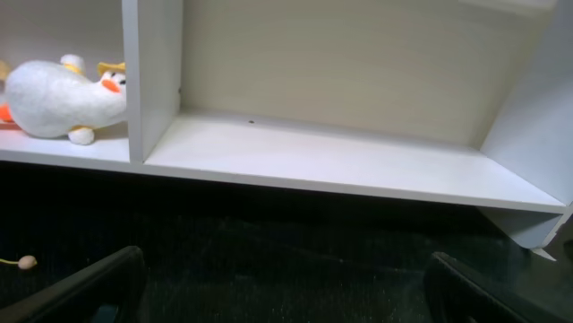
The side-to-side move that centers the gripper on the white plush duck is 9 inches to the left.
The approach-axis offset between the TCP and the white plush duck is 8 inches.
